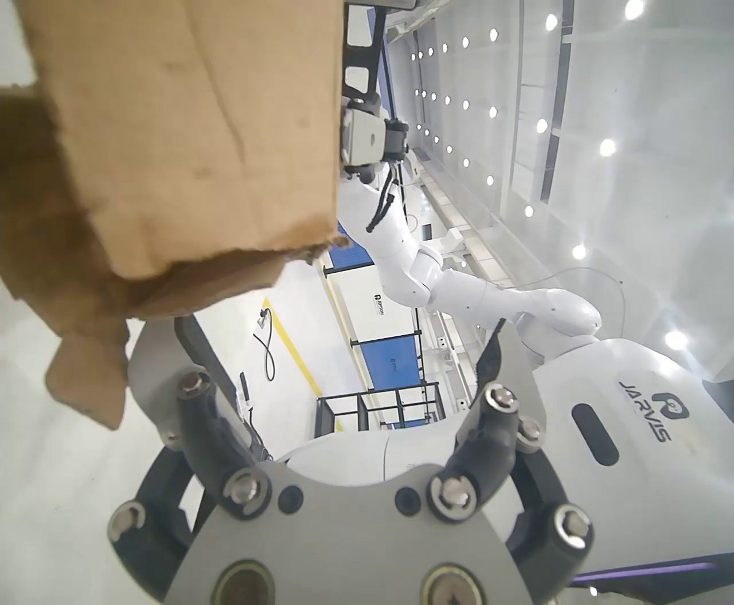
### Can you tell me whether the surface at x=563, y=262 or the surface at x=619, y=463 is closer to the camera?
The surface at x=619, y=463

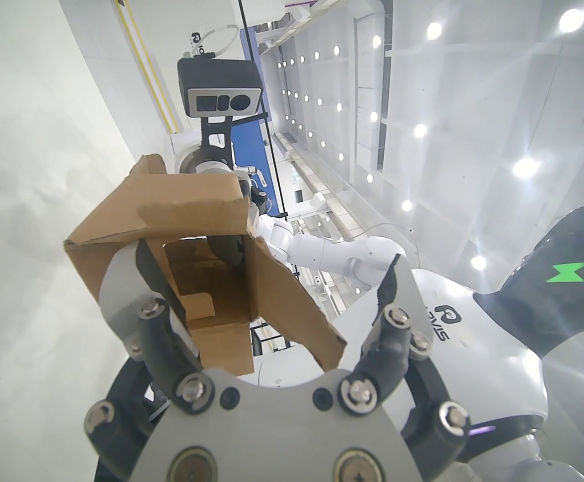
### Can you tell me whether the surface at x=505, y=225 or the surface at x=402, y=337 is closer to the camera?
The surface at x=402, y=337

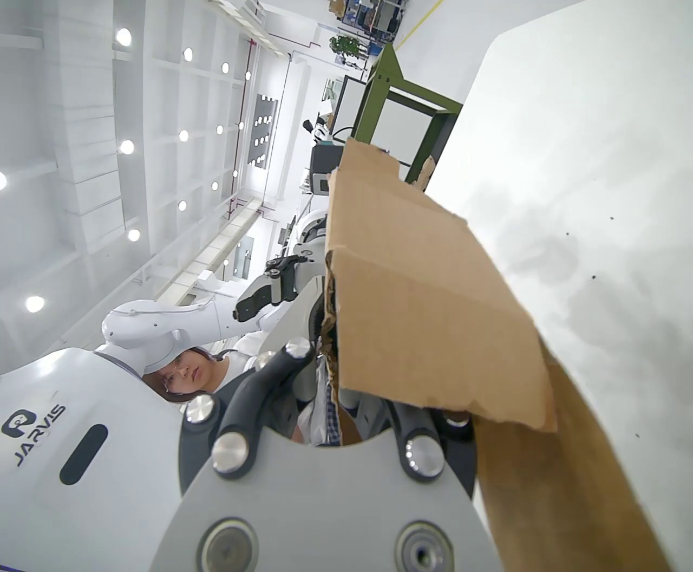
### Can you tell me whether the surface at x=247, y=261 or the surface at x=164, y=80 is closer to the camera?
The surface at x=164, y=80

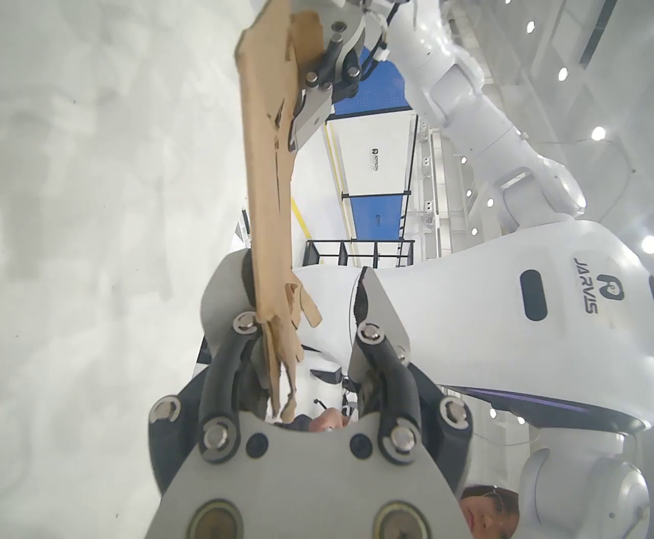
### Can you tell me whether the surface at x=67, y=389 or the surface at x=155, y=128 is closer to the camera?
The surface at x=67, y=389

